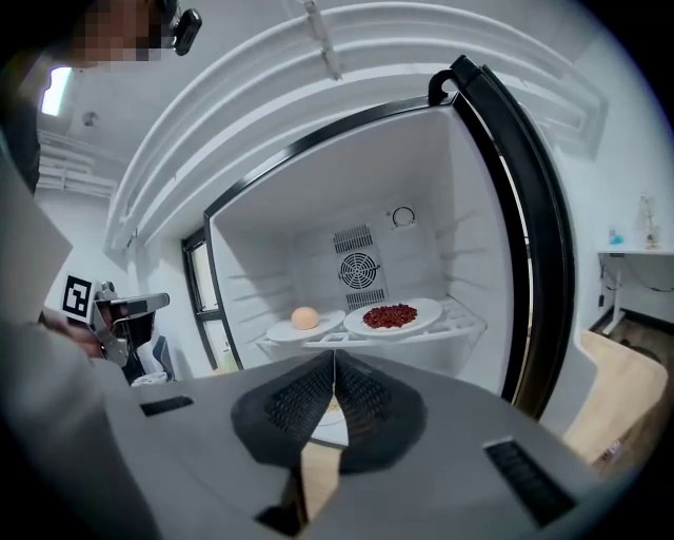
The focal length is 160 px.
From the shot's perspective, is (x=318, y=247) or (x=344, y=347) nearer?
(x=344, y=347)

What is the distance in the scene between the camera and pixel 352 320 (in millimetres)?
253

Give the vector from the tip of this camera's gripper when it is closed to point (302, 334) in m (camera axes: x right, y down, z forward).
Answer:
(-0.047, 0.046, 0.136)

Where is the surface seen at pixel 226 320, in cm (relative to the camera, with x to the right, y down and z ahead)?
(-18.6, 8.0, 23.3)

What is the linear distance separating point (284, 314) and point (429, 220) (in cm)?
37.0

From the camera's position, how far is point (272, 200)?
0.745 feet

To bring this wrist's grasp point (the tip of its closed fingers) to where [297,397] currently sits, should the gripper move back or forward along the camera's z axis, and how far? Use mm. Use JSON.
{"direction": "back", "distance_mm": 39}

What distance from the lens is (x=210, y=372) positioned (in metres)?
1.34

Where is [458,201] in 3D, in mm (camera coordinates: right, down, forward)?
(142, -83, 149)

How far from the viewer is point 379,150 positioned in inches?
6.17

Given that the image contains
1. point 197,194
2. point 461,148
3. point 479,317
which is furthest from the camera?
point 197,194

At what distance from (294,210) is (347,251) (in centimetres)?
14.8

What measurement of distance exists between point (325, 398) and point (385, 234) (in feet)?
1.02

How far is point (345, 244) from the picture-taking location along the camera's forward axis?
361 mm

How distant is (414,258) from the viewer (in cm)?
31.0

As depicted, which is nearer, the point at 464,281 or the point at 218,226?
the point at 464,281

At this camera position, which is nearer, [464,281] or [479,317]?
[479,317]

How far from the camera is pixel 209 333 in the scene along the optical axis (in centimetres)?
140.6

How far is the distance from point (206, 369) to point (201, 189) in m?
1.82

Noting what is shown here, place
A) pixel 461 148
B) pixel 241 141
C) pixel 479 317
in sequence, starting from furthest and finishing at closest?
pixel 241 141
pixel 479 317
pixel 461 148

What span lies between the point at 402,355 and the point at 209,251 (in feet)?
1.49

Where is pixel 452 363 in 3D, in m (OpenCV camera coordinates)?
(0.233, 0.182, 0.253)

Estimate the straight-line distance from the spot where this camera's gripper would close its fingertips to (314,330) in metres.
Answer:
0.15

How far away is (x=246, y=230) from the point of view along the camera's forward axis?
11.42 inches

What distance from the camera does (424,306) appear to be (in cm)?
23.5

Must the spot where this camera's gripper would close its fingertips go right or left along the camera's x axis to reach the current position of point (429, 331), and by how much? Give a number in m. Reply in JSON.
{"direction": "right", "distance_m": 0.119}

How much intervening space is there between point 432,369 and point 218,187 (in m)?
1.47
